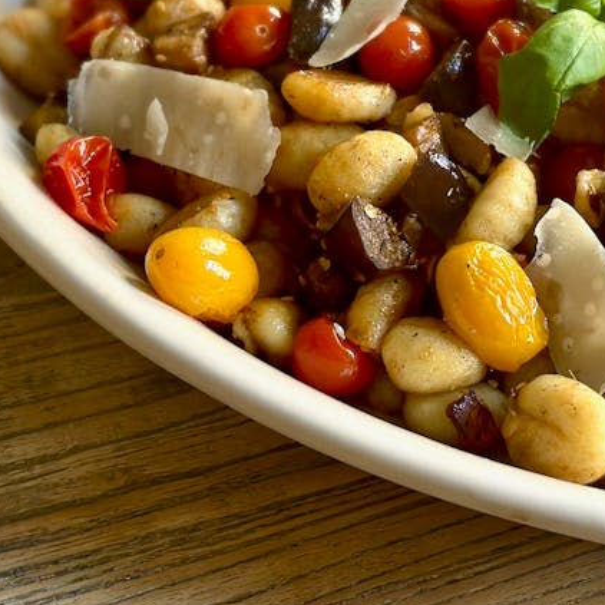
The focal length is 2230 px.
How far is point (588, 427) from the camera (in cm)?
52.4
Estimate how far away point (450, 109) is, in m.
0.592
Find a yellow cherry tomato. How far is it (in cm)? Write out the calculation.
Pixel: (491, 304)
Opposite edges: (453, 245), (528, 360)
Apparent size = sqrt((528 - 453)^2 + (360 - 245)^2) = 137 px
Actual size ≈ 3.3 cm
Depth = focal length * actual size / apparent size = 2230 * 3.3 / 137 = 53.7 cm
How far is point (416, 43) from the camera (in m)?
0.600
